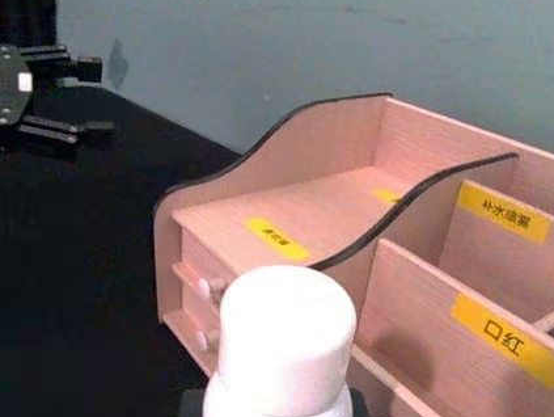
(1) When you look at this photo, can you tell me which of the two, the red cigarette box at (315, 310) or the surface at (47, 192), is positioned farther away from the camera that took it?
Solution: No red cigarette box in view, so I can't say.
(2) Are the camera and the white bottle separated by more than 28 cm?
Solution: No.
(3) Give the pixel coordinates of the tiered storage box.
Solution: (291, 193)
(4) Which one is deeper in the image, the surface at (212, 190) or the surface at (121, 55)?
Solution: Of the surface at (121, 55) and the surface at (212, 190), the more remote from the camera is the surface at (121, 55).
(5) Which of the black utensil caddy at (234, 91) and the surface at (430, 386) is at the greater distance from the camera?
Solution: This photo doesn't show any black utensil caddy.
